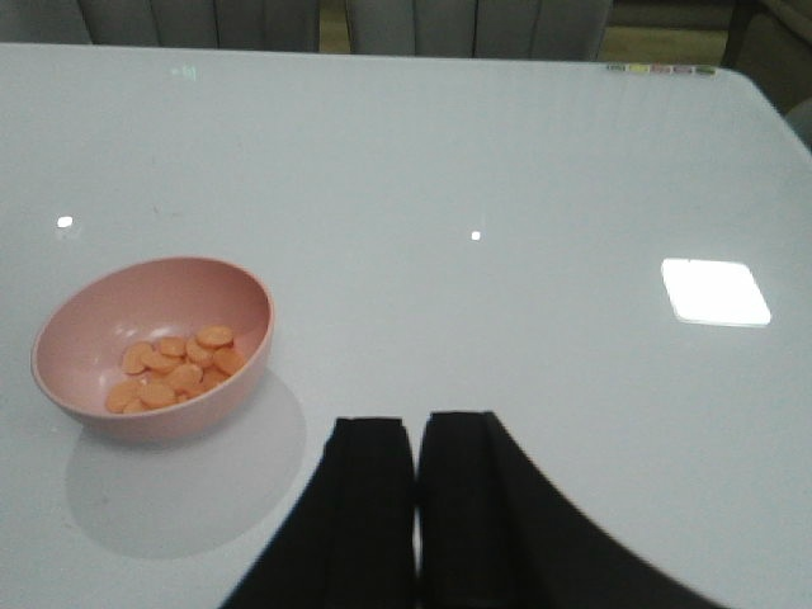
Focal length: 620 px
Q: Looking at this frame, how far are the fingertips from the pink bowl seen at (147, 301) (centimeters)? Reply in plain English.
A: Measured from the fingertips, the pink bowl seen at (147, 301) is 34.8 cm away.
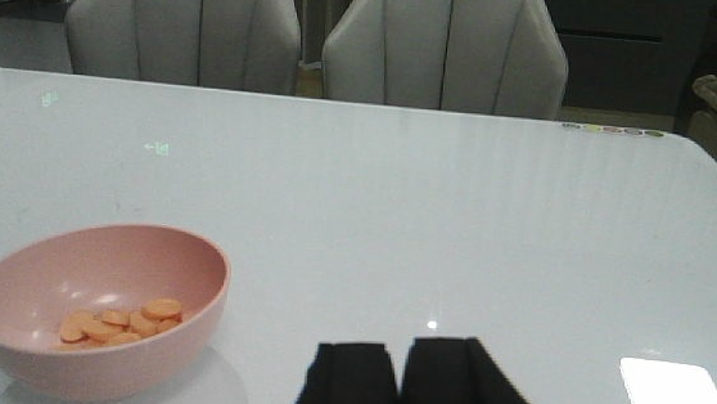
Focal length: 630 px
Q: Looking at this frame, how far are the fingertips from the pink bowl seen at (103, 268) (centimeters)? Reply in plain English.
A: Measured from the fingertips, the pink bowl seen at (103, 268) is 34.6 cm away.
